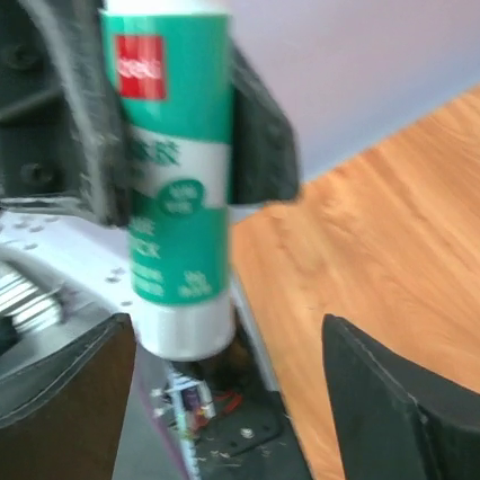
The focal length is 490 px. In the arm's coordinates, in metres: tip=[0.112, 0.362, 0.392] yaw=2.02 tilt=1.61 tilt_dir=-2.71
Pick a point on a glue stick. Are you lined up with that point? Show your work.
Glue stick: pixel (170, 192)
Where the gripper would land if lowered straight down: below the picture
Gap right in the picture ≈ 0.028 m
Gap up in the picture ≈ -0.025 m (measured parallel to the ground, though from here the point appears above the landing spot)
Picture right, in the arm's axes = (cos(yaw), sin(yaw)) = (cos(2.02), sin(2.02)) = (-0.434, 0.901)
Picture up, in the arm's axes = (-sin(yaw), cos(yaw)) = (-0.901, -0.434)
Move = gap right × picture right + gap up × picture up = 0.028 × (-0.434, 0.901) + (-0.025) × (-0.901, -0.434) = (0.010, 0.036) m
Target = tip + move = (0.112, 0.362) + (0.010, 0.036) = (0.122, 0.398) m
Distance to move = √(0.010² + 0.036²) = 0.037 m
Lined up (within 0.02 m)? 0.037 ≥ 0.02, so no
